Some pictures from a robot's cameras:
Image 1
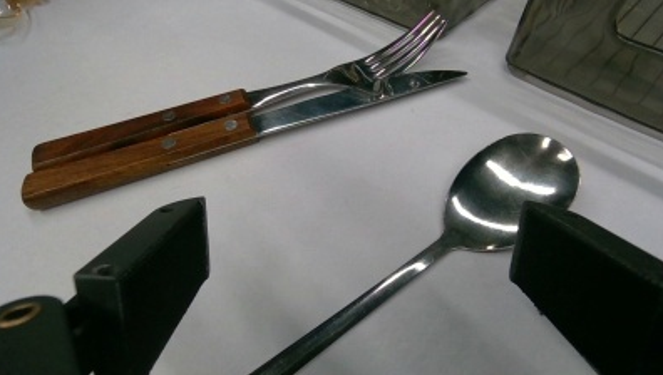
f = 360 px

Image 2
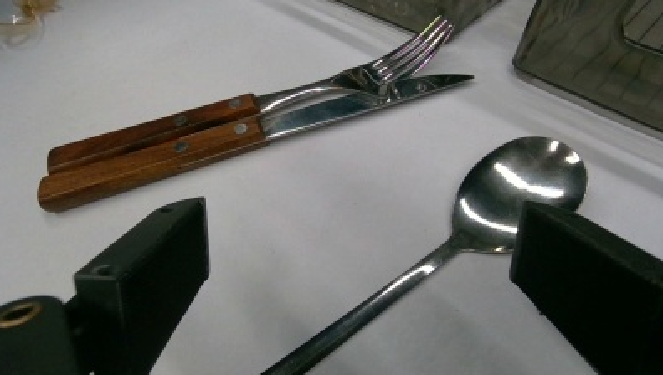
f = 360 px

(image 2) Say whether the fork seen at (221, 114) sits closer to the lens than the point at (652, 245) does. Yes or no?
no
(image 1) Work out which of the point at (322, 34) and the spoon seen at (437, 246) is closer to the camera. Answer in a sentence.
The spoon seen at (437, 246) is nearer the lens.
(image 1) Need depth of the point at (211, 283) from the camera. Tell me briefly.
126 mm, roughly.
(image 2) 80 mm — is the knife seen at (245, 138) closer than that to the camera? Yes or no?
no
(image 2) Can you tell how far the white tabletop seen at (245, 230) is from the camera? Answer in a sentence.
That's 141 mm.
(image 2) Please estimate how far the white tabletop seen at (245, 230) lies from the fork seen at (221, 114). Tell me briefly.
Straight line: 60 mm.
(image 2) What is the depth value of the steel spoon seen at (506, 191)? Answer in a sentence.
It's roughly 129 mm from the lens.
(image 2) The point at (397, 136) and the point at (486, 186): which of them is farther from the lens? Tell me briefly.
Looks like the point at (397, 136).
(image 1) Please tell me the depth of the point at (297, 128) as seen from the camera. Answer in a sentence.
The camera is 169 mm from the point at (297, 128).
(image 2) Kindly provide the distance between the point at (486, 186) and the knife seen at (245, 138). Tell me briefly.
Somewhere around 100 mm.
